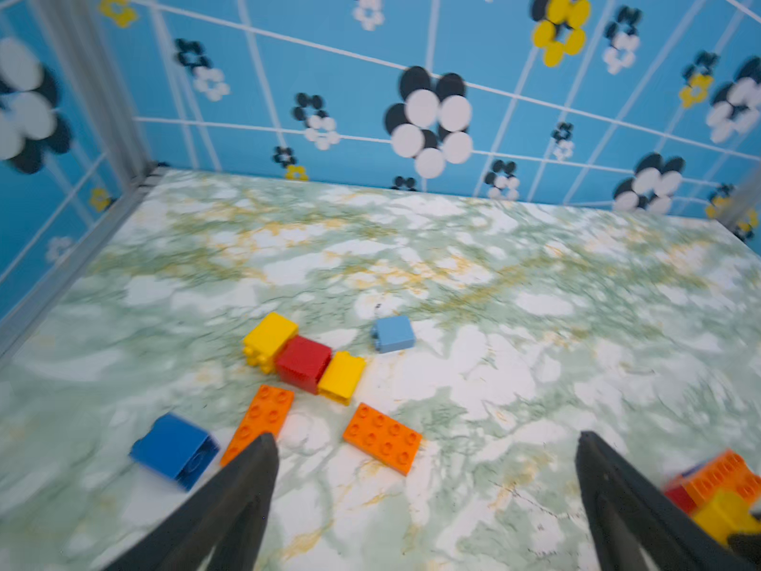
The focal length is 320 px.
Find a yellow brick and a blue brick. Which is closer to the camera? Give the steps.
Yellow brick: at (340, 379), depth ~ 30.5 cm
Blue brick: at (178, 448), depth ~ 23.1 cm
Comparison: 23.1 < 30.5
Answer: blue brick
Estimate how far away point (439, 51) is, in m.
0.496
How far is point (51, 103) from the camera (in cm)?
38.4
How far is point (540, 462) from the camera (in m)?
0.301
